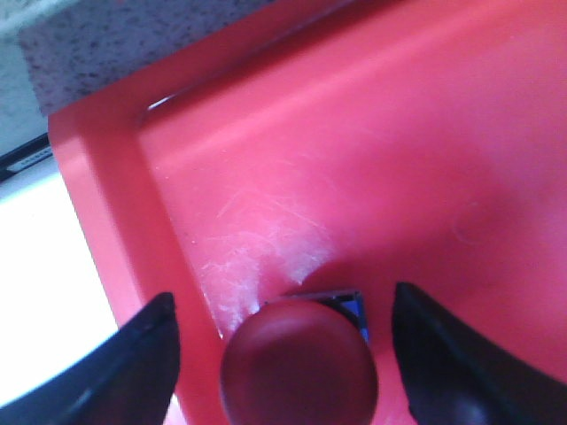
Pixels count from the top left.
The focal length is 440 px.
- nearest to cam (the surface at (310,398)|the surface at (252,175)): The surface at (310,398).
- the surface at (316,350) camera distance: 4.0 in.
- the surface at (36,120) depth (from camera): 6.7 in.
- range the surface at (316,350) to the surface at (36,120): 5.5 in.
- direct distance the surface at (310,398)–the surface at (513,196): 4.8 in.
